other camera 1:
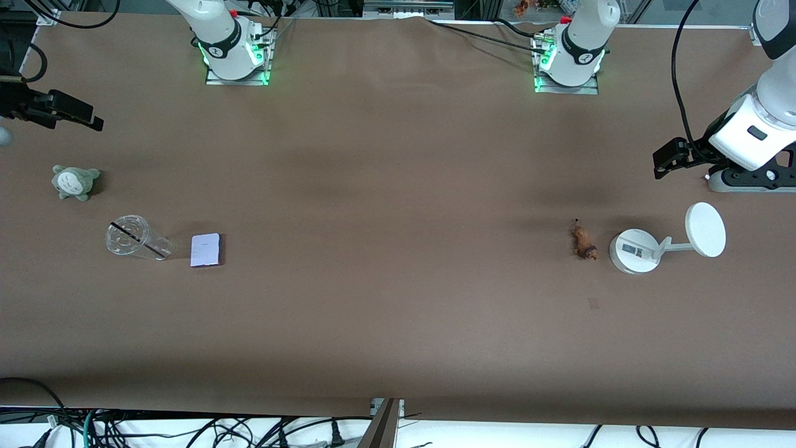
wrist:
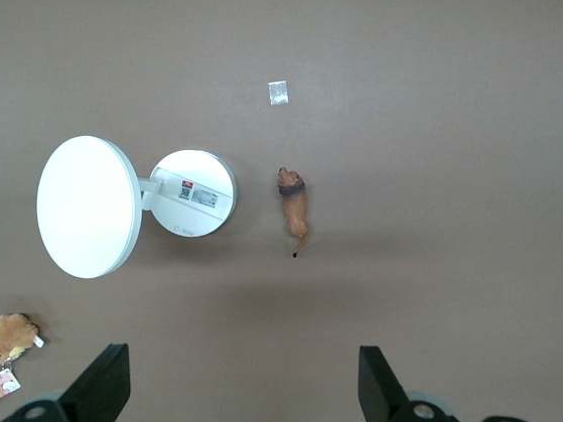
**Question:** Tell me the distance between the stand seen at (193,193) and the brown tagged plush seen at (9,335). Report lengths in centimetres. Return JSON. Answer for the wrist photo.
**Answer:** {"value_cm": 34.9}

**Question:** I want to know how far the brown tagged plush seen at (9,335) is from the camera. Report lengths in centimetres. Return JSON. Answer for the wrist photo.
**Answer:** {"value_cm": 55.7}

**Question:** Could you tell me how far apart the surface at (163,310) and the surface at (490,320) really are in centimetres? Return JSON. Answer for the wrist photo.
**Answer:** {"value_cm": 47.6}

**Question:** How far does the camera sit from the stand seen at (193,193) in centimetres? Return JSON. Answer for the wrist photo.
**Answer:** {"value_cm": 52.5}

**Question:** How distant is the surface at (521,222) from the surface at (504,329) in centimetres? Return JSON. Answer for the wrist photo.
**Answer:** {"value_cm": 15.7}

